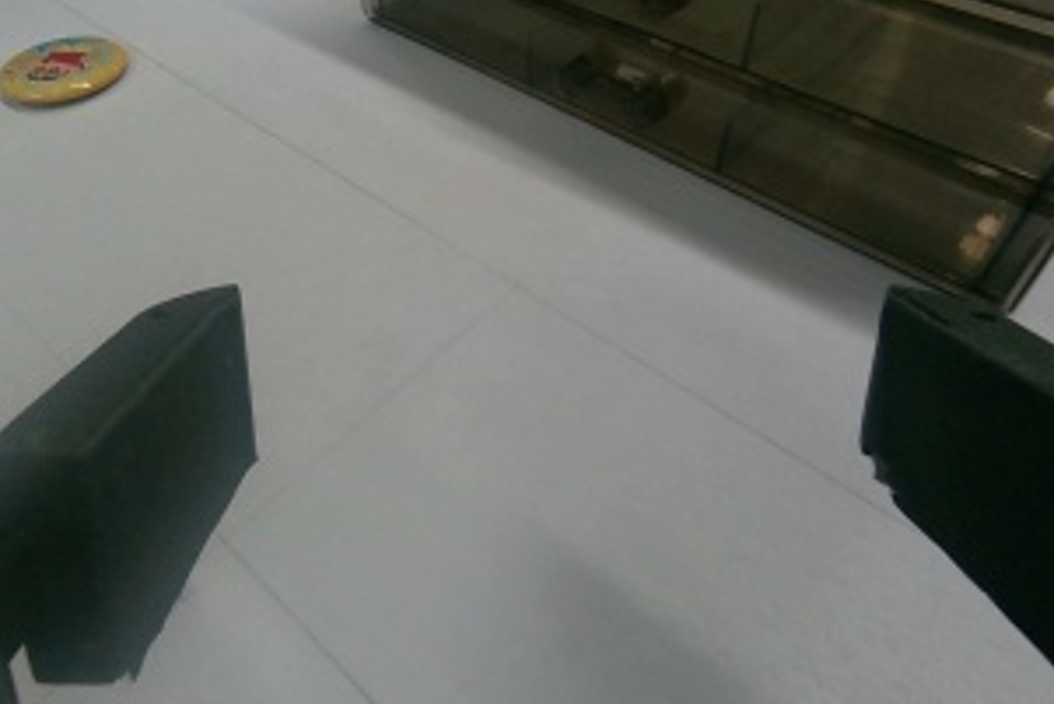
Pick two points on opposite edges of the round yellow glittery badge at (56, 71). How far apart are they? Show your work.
True size ≈ 4.4 cm
Endpoints: (1, 71), (124, 71)
Size in pixels = 124 - 1 = 123 px
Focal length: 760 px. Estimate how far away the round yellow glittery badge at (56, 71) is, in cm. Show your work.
Depth = focal length * true size / size in pixels = 760 * 4.4 / 123 = 27.2 cm
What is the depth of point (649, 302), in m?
0.194
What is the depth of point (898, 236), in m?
0.195
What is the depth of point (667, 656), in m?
0.137
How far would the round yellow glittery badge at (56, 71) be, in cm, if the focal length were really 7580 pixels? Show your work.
Depth = focal length * true size / size in pixels = 7580 * 4.4 / 123 = 271.2 cm
